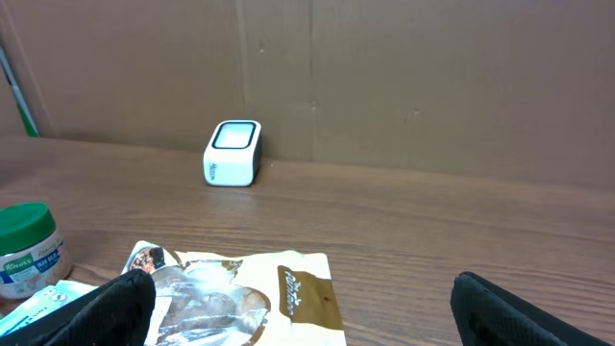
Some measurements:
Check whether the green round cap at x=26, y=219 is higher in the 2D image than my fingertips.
Yes.

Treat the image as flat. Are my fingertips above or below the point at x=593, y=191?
Below.

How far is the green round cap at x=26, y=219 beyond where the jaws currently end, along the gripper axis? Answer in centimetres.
19.8

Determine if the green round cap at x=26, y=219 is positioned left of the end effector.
Yes.

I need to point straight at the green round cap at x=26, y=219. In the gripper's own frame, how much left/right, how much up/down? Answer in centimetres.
left 29.1; down 10.7

